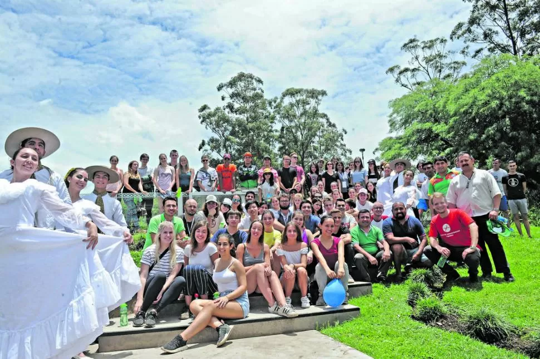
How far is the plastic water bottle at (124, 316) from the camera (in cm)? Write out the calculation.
Endpoints: (124, 303), (123, 326)
Physical size ~ 30.6 cm
Size in pixels = sqrt((124 - 123)**2 + (326 - 303)**2) = 23 px
Focal length ~ 370 px
Distance = focal length * physical size / size in pixels = 370 * 30.6 / 23 = 492.3 cm
